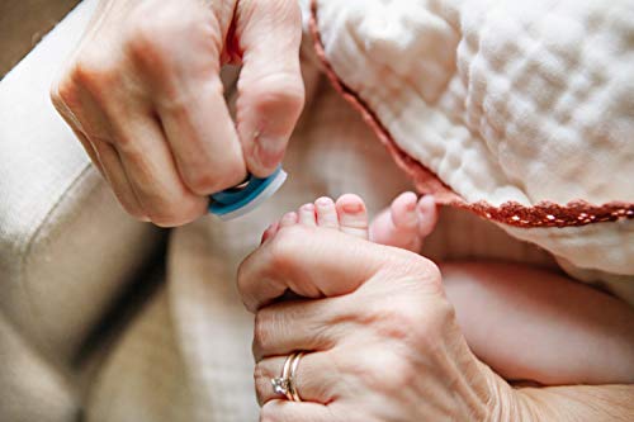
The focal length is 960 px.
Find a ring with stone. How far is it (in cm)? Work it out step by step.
Pixel: (288, 378)
Edges: (285, 397), (293, 352)
Span in the image = √((293 − 285)² + (397 − 352)²) = 46 px
True span ≈ 1.8 cm
Distance from the camera = focal length × true span / span in the image = 960 × 1.8 / 46 = 37.6 cm
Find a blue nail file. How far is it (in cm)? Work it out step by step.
Pixel: (246, 195)
Edges: (211, 212), (285, 176)
Span in the image = √((285 − 211)² + (212 − 176)²) = 82 px
True span ≈ 3.1 cm
Distance from the camera = focal length × true span / span in the image = 960 × 3.1 / 82 = 36.3 cm
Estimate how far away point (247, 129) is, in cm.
33.9
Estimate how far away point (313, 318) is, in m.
0.383
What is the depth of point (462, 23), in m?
0.381
